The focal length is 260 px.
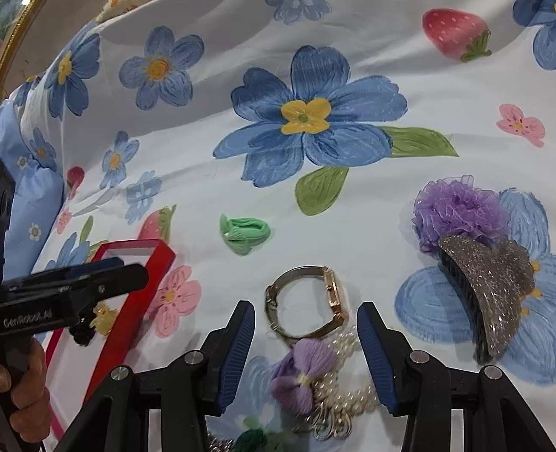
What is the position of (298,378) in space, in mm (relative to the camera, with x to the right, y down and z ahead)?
(11, 93, 141)

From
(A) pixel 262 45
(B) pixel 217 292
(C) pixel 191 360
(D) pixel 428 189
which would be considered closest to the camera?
(C) pixel 191 360

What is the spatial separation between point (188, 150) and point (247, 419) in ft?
1.352

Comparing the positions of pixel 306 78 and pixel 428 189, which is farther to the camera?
pixel 306 78

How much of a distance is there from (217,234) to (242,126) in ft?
0.689

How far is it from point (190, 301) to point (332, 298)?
0.144 meters

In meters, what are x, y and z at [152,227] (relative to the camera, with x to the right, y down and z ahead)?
(-0.188, 0.000, 0.360)

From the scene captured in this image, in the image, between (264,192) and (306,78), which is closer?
(264,192)

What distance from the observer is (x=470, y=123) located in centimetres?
24.7

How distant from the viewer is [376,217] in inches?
8.65

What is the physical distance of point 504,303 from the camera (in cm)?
10.5

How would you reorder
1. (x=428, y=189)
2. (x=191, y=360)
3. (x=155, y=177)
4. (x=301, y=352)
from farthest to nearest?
(x=155, y=177) → (x=428, y=189) → (x=301, y=352) → (x=191, y=360)

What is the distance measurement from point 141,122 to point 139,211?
0.635ft

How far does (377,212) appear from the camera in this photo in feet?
0.731

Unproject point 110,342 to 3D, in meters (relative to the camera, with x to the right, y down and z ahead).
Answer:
(-0.174, 0.114, 0.209)

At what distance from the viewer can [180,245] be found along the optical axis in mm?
302

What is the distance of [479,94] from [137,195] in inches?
23.39

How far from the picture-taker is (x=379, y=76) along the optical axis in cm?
33.3

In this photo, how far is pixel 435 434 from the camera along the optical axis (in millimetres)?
39

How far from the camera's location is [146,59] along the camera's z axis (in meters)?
0.378

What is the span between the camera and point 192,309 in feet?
0.759

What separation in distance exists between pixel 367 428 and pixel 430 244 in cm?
14.2
